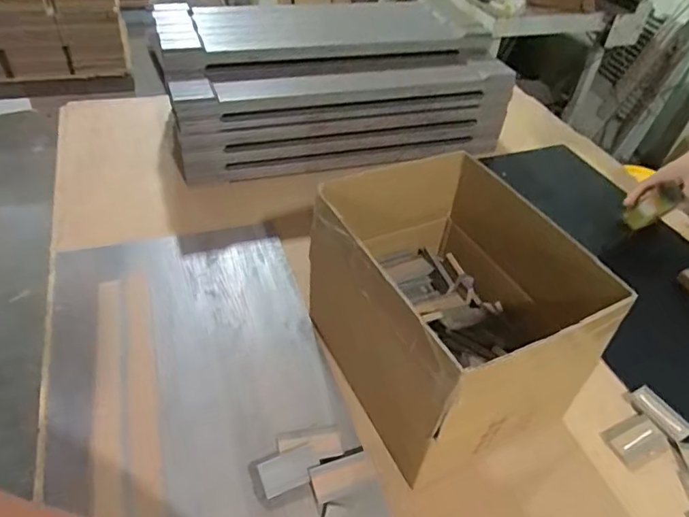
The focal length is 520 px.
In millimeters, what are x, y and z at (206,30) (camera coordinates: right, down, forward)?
(-279, -461, 1046)

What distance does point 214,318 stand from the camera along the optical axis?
80.0 cm

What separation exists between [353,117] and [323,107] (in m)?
0.07

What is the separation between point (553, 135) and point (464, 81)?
13.94 inches

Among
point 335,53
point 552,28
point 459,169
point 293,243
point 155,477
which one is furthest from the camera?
point 552,28

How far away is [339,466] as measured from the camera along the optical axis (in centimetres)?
62.3

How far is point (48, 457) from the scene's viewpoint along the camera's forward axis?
63.1 cm

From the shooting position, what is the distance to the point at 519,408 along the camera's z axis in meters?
0.59

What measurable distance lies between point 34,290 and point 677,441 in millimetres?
1990

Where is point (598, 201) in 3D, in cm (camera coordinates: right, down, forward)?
(51.4, -11.6, 104.4)

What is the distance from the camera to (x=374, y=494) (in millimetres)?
607

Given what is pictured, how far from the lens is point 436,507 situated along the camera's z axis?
0.61m

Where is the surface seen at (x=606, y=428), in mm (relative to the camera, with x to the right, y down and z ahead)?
(359, 233, 707)

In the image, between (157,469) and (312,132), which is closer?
(157,469)

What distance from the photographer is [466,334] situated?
702 millimetres

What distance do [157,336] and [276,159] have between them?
0.45 metres

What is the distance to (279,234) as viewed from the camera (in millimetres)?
948

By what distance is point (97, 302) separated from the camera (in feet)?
2.60

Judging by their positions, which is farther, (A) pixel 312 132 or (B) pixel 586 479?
(A) pixel 312 132

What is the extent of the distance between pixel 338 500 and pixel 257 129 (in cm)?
67.6

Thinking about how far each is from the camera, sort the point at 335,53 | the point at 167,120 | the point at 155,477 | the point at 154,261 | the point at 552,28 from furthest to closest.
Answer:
the point at 552,28, the point at 167,120, the point at 335,53, the point at 154,261, the point at 155,477

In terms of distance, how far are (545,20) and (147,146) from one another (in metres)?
1.87

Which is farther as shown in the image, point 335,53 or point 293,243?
point 335,53
